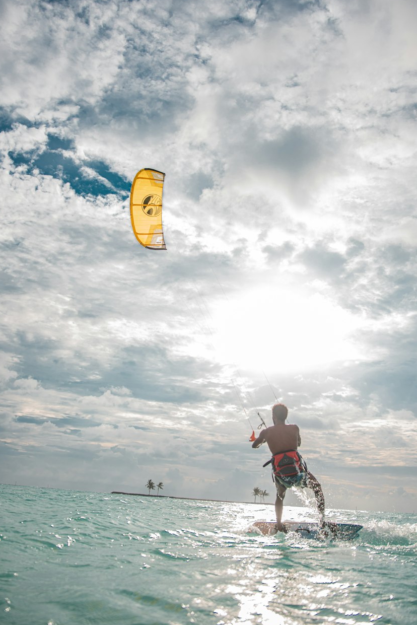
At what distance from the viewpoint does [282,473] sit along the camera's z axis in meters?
10.6

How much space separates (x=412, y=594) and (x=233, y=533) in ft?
22.7

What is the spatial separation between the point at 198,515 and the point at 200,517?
1.87 meters

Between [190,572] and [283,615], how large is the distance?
86.1 inches

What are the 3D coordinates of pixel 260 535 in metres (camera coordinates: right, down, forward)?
(1.38, 5.87, 10.97)

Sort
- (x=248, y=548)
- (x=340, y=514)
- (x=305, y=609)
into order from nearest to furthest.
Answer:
(x=305, y=609), (x=248, y=548), (x=340, y=514)

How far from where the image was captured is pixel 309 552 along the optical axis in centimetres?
793

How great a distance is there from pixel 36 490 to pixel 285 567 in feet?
237

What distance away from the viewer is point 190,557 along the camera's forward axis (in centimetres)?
722

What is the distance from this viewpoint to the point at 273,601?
467cm

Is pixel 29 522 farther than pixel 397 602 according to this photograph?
Yes

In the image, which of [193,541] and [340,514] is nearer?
[193,541]

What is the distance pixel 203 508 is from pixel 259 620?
32844 millimetres

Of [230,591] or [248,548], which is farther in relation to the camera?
[248,548]

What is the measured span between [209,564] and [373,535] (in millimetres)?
7793

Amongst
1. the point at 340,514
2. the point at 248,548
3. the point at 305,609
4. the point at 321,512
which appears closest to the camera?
the point at 305,609

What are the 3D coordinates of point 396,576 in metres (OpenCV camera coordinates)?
(2.79, 3.91, 6.19)

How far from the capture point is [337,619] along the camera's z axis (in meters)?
4.14

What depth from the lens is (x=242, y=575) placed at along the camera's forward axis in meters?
5.76

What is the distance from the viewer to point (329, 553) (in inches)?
313

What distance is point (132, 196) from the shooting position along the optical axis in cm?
1653

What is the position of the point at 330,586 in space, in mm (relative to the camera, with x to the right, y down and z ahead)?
(1553, 3466, 5291)

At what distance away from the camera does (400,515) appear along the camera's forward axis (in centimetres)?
4851
